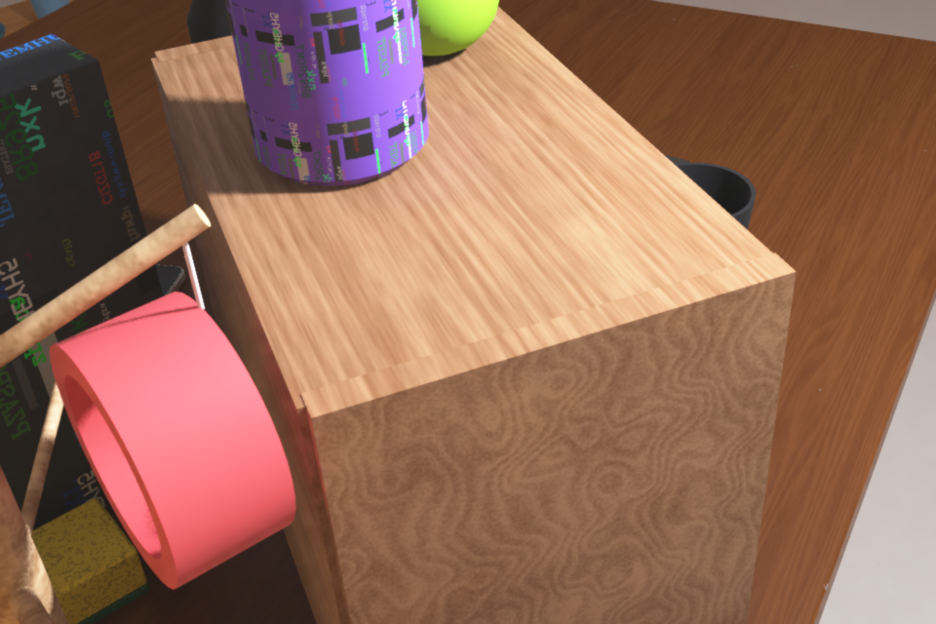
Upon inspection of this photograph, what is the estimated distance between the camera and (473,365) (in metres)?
0.433

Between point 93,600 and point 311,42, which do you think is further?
point 93,600

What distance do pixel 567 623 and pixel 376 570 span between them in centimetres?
11.9

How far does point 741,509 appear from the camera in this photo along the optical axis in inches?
21.52

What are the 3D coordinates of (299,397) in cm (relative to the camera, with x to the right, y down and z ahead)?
(-6.2, 3.2, 42.5)

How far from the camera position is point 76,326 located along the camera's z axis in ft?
2.153

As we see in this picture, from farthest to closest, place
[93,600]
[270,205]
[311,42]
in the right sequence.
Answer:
[93,600] → [270,205] → [311,42]

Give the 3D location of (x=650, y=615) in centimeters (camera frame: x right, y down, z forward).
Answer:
(9.1, 15.1, 56.8)

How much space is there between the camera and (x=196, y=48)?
679 millimetres

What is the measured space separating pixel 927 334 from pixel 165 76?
1.528 m

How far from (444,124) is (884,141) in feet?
1.942

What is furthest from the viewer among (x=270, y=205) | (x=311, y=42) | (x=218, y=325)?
(x=218, y=325)

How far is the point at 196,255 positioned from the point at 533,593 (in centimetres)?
52.8

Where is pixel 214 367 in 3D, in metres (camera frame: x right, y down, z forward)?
(-0.088, 0.019, 0.397)

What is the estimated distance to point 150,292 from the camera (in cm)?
68.3

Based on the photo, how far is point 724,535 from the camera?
0.554 metres

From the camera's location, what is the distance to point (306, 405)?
1.379 ft

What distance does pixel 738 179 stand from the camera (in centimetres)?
79.4

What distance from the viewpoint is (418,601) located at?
1.623ft

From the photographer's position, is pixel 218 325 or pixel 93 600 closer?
pixel 93 600

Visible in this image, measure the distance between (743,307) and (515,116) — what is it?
0.179 m

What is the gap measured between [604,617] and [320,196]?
24.4 centimetres
